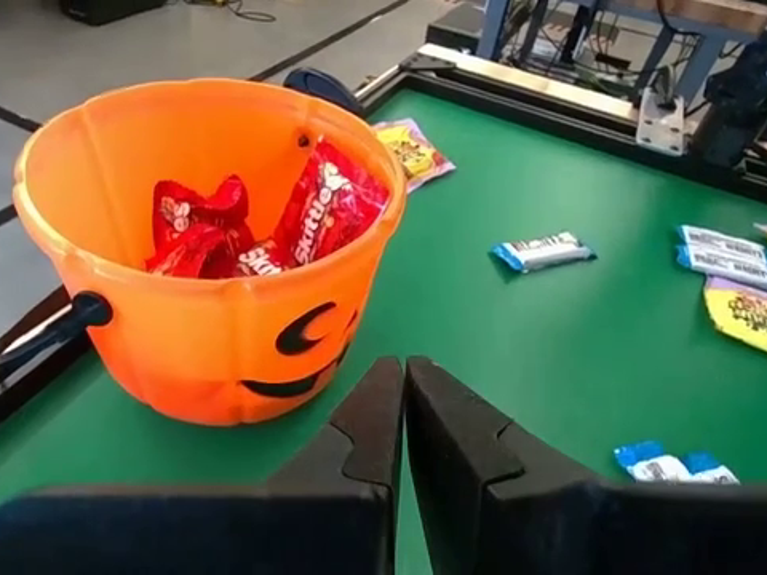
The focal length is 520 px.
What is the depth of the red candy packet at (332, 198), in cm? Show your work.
True size: about 6.7 cm
Edge pixels: (290, 255), (357, 166)
Size in the image = sqrt((357 - 290)^2 + (255 - 166)^2) = 111 px
Depth = focal length * true size / size in the image = 520 * 6.7 / 111 = 31.4 cm
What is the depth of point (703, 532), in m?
0.036
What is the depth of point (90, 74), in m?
2.522
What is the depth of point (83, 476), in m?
0.264
